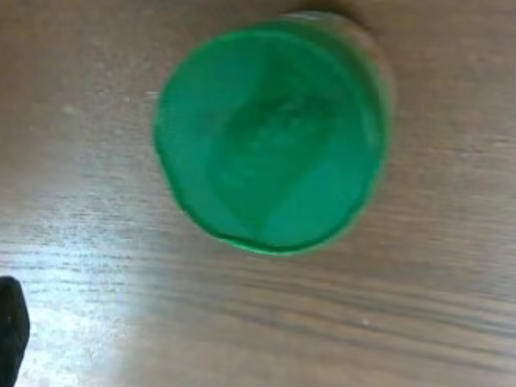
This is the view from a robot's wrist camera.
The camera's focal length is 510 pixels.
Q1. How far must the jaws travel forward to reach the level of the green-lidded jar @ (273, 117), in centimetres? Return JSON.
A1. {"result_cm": 5.2}

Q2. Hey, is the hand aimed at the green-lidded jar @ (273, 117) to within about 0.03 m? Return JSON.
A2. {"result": true}

